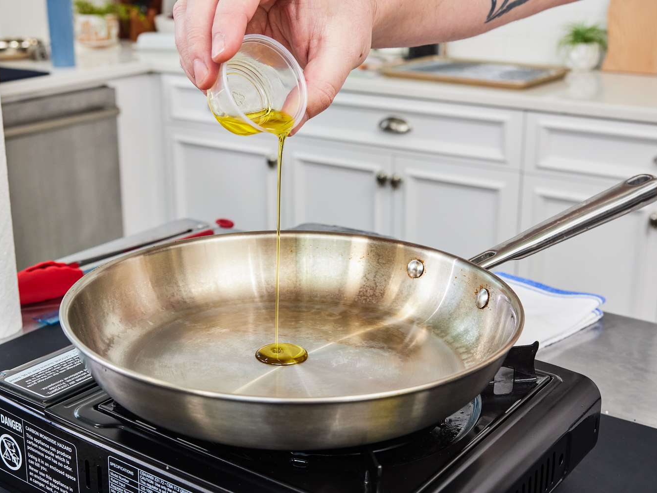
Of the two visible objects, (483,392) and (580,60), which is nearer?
(483,392)

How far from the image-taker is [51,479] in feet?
2.11

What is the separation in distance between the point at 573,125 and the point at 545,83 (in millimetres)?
291

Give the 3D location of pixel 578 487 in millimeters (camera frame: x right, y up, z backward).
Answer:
(213, -204, -688)

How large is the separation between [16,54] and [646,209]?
2008mm

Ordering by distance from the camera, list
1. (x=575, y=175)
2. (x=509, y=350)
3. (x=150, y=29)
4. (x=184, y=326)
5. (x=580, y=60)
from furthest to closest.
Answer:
(x=150, y=29)
(x=580, y=60)
(x=575, y=175)
(x=184, y=326)
(x=509, y=350)

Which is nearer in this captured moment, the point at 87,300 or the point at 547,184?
the point at 87,300

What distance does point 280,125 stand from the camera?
82cm

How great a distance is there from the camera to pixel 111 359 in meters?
0.71

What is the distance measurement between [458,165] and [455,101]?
0.57ft

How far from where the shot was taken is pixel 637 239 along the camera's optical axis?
1.97 metres

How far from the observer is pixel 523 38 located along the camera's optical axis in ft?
8.61

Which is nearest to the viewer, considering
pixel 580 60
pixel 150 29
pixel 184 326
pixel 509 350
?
pixel 509 350

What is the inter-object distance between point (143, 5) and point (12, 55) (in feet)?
2.35

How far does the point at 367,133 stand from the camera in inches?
90.3

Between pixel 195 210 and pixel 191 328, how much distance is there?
80.8 inches

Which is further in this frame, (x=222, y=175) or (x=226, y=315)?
(x=222, y=175)

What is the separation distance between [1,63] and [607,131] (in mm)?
1896

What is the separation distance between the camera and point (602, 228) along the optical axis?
199 cm

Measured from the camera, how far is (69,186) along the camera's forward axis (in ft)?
8.08

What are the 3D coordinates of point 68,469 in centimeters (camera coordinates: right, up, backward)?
(-20, -17, -63)

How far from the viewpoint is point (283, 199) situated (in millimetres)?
2541

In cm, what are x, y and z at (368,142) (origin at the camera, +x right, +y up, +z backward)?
(11, 29, -229)
